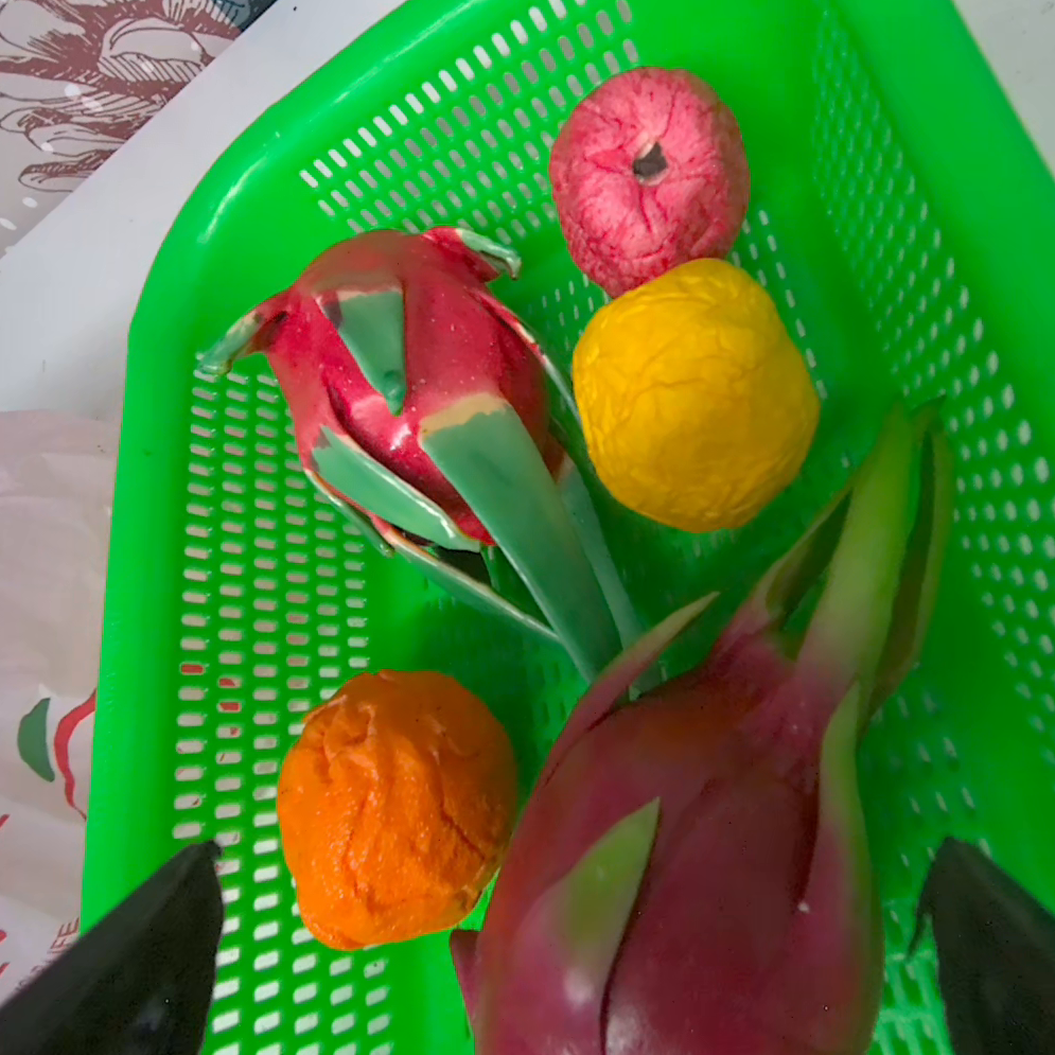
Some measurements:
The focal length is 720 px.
Estimate the width of the orange fruit at 401,767: is it above 3 cm?
yes
In image coordinates, must the orange fruit at 401,767 move up or down to reach the dragon fruit at 415,373?
up
Direction check: does moving the dragon fruit at 415,373 to the red round fruit at 648,148 mean going left or right in the image?
right
Compared to the orange fruit at 401,767, does the red round fruit at 648,148 lie to the left or the right in this wrist-camera image?
right
